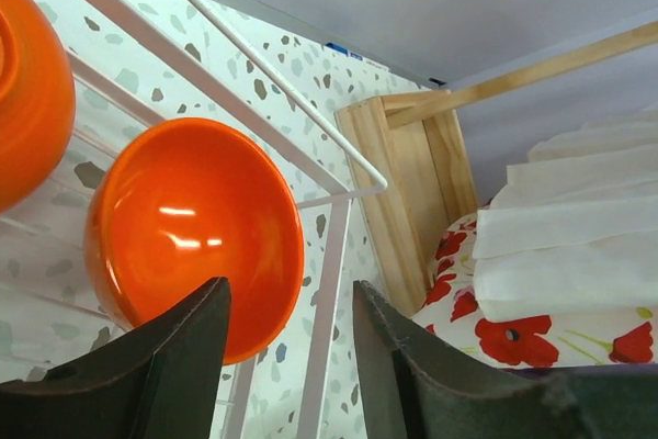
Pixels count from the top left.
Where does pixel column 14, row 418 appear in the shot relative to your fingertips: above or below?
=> below
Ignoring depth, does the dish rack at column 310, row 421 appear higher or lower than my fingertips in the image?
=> lower
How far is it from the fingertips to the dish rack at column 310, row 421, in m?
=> 0.106 m
